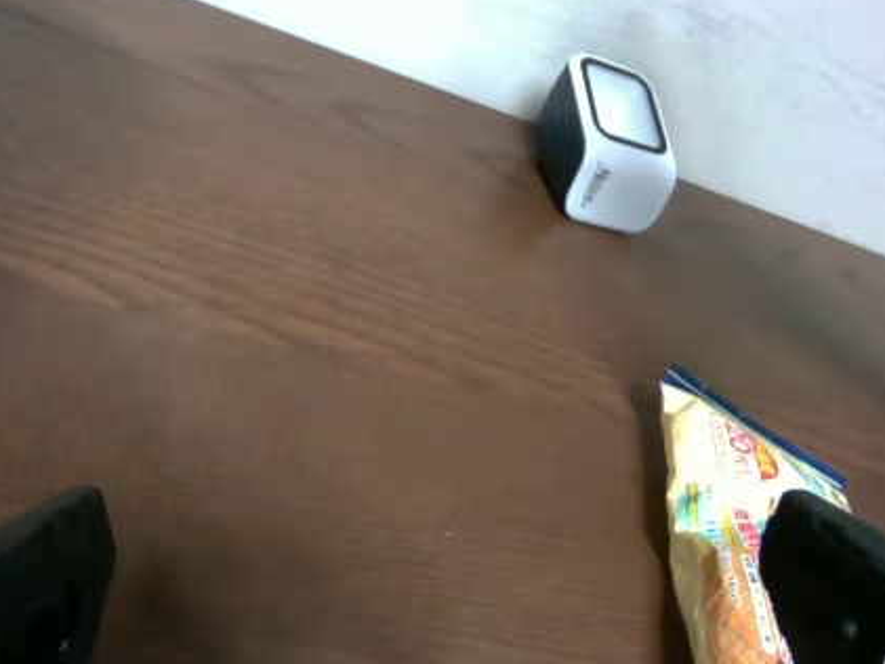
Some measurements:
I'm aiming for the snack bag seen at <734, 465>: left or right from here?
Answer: right
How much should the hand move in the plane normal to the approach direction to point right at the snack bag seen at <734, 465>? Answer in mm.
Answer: right by 143, down by 144
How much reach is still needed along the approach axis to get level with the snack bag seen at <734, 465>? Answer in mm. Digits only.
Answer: 181
